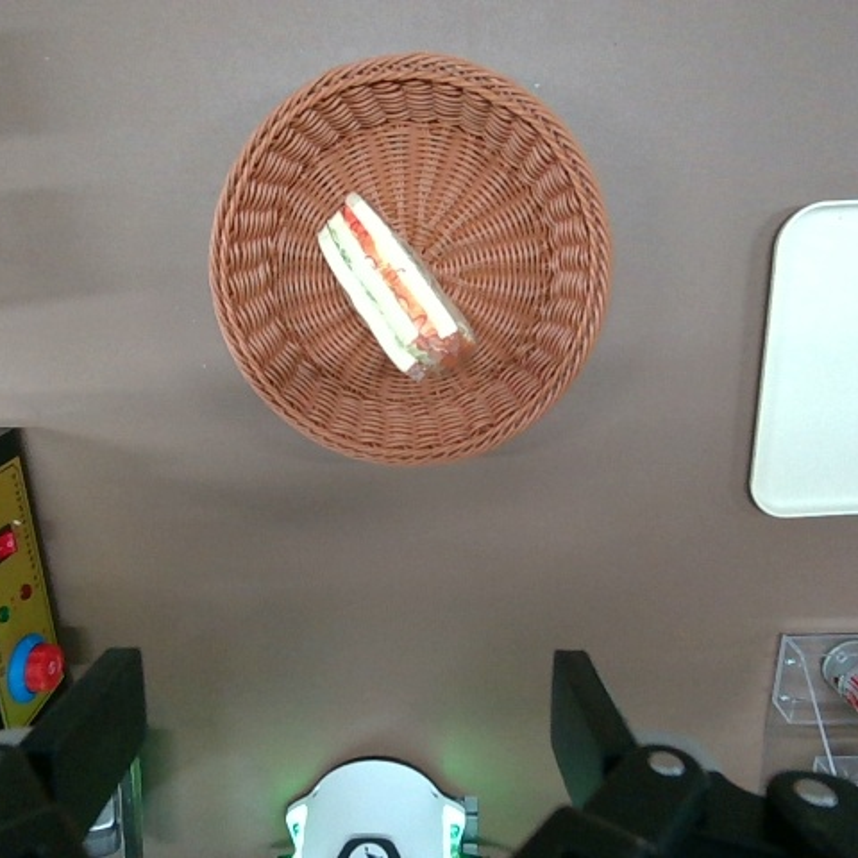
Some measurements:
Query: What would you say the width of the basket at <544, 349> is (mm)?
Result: 290 mm
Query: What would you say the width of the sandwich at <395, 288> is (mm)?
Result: 53 mm
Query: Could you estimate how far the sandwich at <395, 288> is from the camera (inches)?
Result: 18.3 in
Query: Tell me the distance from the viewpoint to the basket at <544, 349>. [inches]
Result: 21.4 in
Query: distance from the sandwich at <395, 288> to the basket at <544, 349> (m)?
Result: 0.142 m
